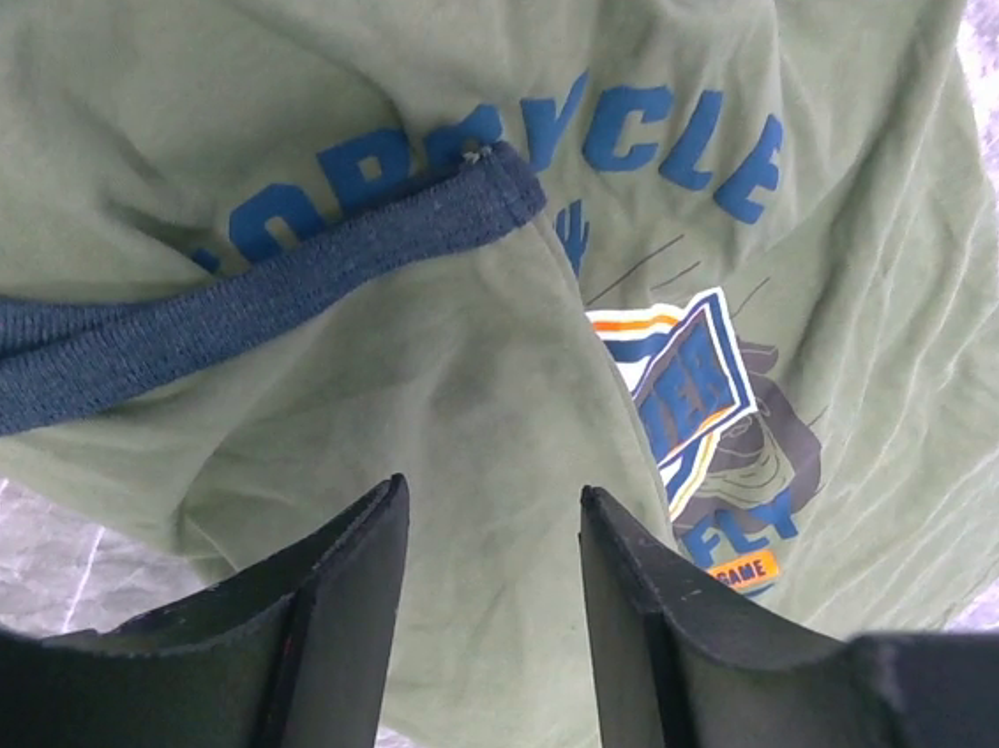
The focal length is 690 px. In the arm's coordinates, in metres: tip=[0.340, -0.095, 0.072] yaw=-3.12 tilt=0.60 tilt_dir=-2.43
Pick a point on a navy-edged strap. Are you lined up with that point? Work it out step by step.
Navy-edged strap: pixel (69, 362)
Going straight down, the gripper lands at: (421, 409)
Gap right in the image ~ -0.072 m
Gap up in the image ~ 0.034 m
Image right, in the arm's axes = (cos(yaw), sin(yaw)) = (cos(-3.12), sin(-3.12)) = (-1.000, -0.022)
Image up, in the arm's axes = (-sin(yaw), cos(yaw)) = (0.022, -1.000)
Move = gap right * image right + gap up * image up = -0.072 * (-1.000, -0.022) + 0.034 * (0.022, -1.000) = (0.073, -0.032) m
Goal = tip + move = (0.340, -0.095) + (0.073, -0.032) = (0.413, -0.127) m
Distance to move = sqrt(0.073**2 + (-0.032)**2) = 0.080 m
Lined up (within 0.02 m)? 0.080 >= 0.02, so no
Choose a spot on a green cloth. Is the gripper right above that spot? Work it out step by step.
Green cloth: pixel (759, 156)
Going straight down, the gripper lands at: (421, 409)
Gap right in the image ~ 0.089 m
Gap up in the image ~ 0.060 m
Image right, in the arm's axes = (cos(yaw), sin(yaw)) = (cos(-3.12), sin(-3.12)) = (-1.000, -0.022)
Image up, in the arm's axes = (-sin(yaw), cos(yaw)) = (0.022, -1.000)
Move = gap right * image right + gap up * image up = 0.089 * (-1.000, -0.022) + 0.060 * (0.022, -1.000) = (-0.088, -0.062) m
Goal = tip + move = (0.340, -0.095) + (-0.088, -0.062) = (0.252, -0.157) m
Distance to move = sqrt((-0.088)**2 + (-0.062)**2) = 0.108 m
Lined up (within 0.02 m)? 0.108 >= 0.02, so no
